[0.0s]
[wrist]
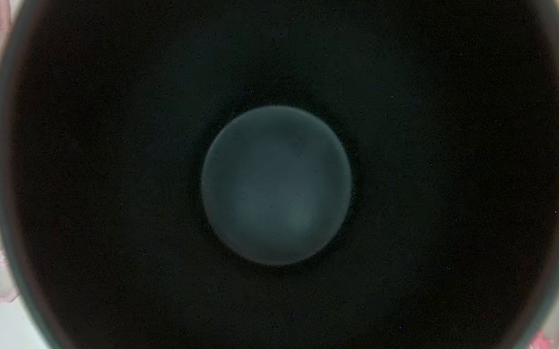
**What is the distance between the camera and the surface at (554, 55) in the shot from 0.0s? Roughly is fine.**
The surface at (554, 55) in the shot from 0.0s sits about 7 centimetres away.

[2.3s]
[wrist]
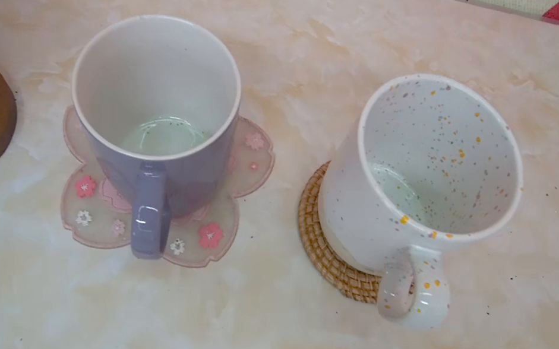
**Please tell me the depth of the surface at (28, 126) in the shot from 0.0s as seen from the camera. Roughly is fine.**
The camera is 7 centimetres from the surface at (28, 126) in the shot from 0.0s.

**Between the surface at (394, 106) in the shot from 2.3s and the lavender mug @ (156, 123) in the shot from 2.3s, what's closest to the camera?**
The surface at (394, 106) in the shot from 2.3s is the nearer one.

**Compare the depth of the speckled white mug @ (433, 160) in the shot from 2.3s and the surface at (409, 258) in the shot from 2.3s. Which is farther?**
The speckled white mug @ (433, 160) in the shot from 2.3s, it's more distant.

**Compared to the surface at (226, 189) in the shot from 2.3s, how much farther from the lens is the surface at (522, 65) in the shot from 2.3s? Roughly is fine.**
Roughly 13 centimetres.

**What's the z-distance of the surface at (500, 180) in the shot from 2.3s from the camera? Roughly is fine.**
I'd say 23 centimetres.

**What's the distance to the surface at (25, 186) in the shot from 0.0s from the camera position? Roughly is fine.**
Depth: 7 centimetres.

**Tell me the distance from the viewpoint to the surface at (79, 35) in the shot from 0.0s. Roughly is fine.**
The depth is 8 centimetres.

